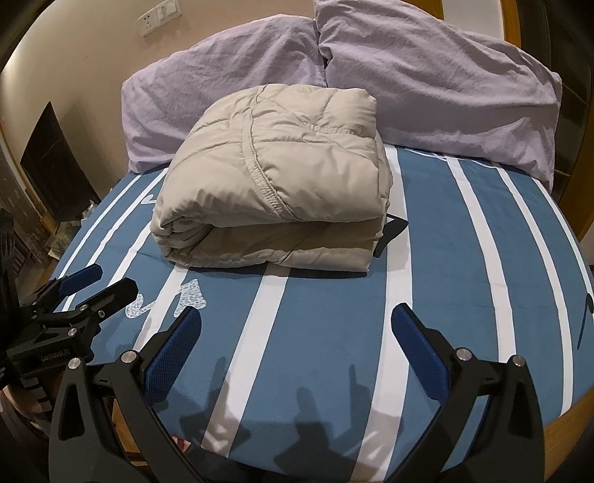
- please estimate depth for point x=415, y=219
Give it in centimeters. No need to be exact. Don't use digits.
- Twenty-seven centimetres
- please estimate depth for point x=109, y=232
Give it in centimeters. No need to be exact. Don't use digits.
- Thirty-eight centimetres
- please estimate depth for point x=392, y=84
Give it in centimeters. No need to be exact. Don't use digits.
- Thirty-one centimetres
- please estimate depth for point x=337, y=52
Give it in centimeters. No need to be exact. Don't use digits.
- Thirty-two centimetres
